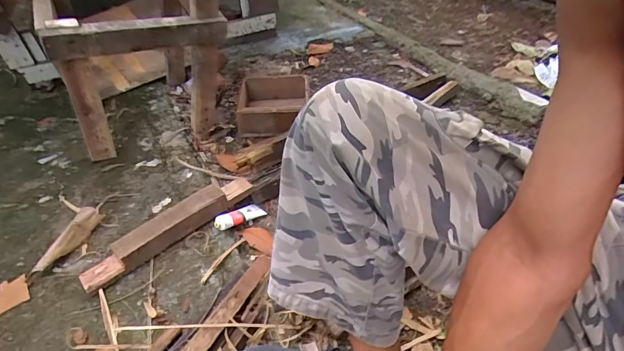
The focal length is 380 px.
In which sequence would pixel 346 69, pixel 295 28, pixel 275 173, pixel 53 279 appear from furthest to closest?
pixel 295 28 > pixel 346 69 > pixel 275 173 > pixel 53 279

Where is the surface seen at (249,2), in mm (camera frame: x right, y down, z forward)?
(-268, -742, 1620)

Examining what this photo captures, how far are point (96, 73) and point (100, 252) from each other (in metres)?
0.71

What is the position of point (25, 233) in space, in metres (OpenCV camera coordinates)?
(-0.650, 0.131, 0.858)

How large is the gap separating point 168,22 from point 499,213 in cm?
81.5

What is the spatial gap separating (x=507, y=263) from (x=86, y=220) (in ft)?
2.77

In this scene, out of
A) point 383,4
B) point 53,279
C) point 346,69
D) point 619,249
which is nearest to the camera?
point 619,249

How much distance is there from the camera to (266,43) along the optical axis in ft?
5.34

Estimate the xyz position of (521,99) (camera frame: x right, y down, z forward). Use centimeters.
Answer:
(71.8, -26.1, 129.8)

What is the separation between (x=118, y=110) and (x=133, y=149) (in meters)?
0.18

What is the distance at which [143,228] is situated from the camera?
814 millimetres

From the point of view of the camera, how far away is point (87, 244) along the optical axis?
83.4 centimetres

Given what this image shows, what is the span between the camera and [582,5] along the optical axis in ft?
0.78

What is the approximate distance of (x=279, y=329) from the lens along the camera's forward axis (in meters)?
0.69

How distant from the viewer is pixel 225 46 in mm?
1453

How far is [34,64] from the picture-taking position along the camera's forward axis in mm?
1192

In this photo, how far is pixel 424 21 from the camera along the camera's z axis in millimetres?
2164

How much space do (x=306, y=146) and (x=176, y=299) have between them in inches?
20.30

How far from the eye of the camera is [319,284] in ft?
1.61

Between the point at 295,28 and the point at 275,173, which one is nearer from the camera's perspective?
the point at 275,173

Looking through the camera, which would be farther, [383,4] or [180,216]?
[383,4]

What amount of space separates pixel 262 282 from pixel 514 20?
6.816ft

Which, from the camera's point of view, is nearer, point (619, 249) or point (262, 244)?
point (619, 249)
